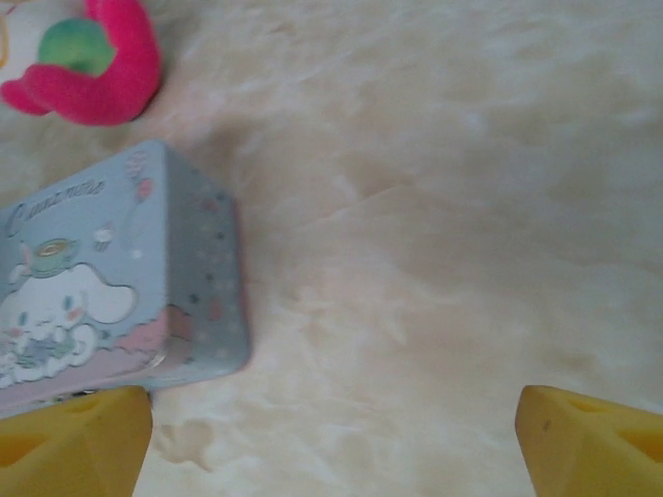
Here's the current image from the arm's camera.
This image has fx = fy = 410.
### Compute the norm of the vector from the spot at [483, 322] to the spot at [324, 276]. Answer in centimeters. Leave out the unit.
9.3

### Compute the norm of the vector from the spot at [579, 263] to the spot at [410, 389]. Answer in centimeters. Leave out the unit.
10.4

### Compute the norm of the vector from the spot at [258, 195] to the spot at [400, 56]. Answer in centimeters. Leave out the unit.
13.5

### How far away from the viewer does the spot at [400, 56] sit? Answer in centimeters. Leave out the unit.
27.5

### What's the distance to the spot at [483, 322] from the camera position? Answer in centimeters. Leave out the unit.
20.5

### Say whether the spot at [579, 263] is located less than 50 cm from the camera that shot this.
Yes

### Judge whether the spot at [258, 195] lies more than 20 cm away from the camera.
Yes

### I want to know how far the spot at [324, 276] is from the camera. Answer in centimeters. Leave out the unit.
24.6

